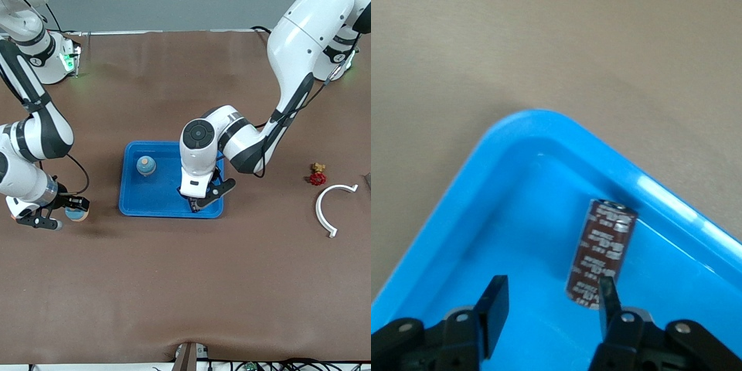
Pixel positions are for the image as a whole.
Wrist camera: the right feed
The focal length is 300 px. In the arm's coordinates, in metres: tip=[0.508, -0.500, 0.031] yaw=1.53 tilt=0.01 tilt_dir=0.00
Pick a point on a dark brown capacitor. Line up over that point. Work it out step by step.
Dark brown capacitor: pixel (601, 251)
Spot straight below the gripper: (555, 279)
Error right in the picture ≈ 0.027 m
Error up in the picture ≈ 0.025 m
Picture right, in the arm's axes = (cos(yaw), sin(yaw)) = (cos(1.53), sin(1.53)) = (0.041, 0.999)
Picture up, in the arm's axes = (-sin(yaw), cos(yaw)) = (-0.999, 0.041)
Move = error right × picture right + error up × picture up = 0.027 × (0.041, 0.999) + 0.025 × (-0.999, 0.041) = (-0.024, 0.028) m
New position = tip + move = (0.508, -0.500) + (-0.024, 0.028) = (0.484, -0.472) m
Distance to move = √((-0.024)² + 0.028²) = 0.037 m
Lined up before moving (within 0.02 m)? 0.037 ≥ 0.02, so no
